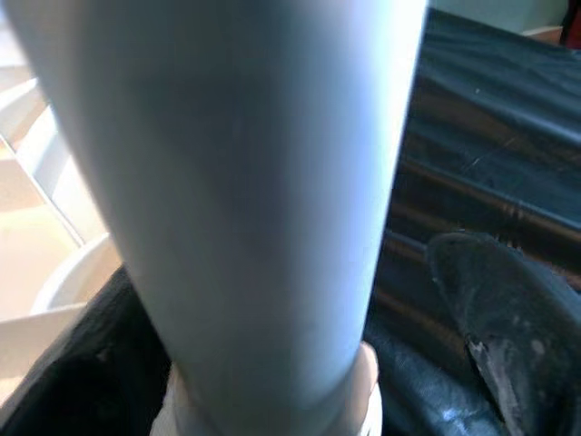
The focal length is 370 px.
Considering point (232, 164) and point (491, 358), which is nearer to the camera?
point (232, 164)

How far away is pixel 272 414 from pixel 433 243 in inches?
2.18

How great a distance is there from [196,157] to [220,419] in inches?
2.01

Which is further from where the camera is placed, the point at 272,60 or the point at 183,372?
the point at 183,372

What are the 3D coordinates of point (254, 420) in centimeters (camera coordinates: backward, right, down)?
(-6.7, -0.7, 3.8)

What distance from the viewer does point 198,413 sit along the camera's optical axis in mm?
70

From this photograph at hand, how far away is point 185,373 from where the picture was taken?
0.222ft

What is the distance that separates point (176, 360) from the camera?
68 mm

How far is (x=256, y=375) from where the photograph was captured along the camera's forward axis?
2.42 inches

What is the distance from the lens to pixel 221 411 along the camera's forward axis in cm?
6.8

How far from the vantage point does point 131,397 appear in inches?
2.45

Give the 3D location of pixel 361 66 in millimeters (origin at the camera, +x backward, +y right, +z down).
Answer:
(-52, 10, -21)

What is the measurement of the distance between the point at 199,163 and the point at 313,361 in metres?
0.04

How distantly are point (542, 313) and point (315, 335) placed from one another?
0.125ft

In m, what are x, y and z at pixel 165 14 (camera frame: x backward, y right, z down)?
(-0.037, -0.013, -0.021)

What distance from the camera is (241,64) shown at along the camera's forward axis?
42mm

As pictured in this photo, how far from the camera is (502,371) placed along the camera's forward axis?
65mm

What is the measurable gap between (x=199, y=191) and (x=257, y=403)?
0.132 feet

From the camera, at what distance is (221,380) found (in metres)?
0.06

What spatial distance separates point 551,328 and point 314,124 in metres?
0.05

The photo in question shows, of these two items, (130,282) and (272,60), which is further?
(130,282)
